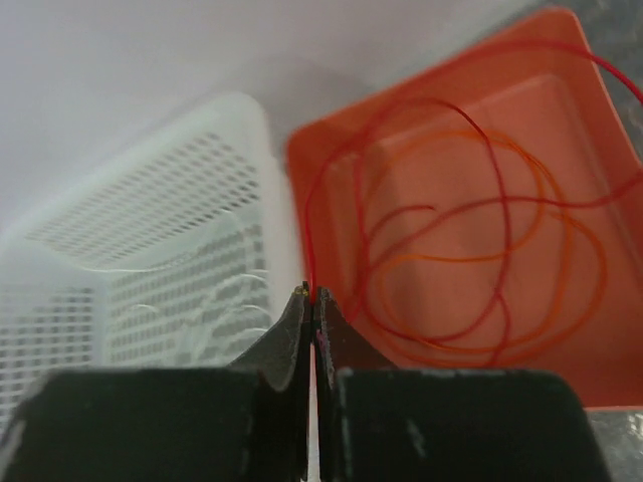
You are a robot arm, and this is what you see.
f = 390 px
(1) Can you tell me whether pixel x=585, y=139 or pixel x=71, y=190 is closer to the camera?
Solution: Pixel x=585, y=139.
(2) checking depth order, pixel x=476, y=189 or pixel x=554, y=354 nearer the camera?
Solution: Pixel x=554, y=354.
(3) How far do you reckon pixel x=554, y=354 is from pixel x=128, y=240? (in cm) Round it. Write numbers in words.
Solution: Thirty-seven centimetres.
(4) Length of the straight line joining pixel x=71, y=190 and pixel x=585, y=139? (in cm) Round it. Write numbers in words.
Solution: Thirty-eight centimetres.
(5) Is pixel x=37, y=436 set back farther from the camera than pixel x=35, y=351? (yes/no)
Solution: No.
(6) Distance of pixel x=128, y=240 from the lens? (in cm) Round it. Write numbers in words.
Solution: Thirty-nine centimetres.
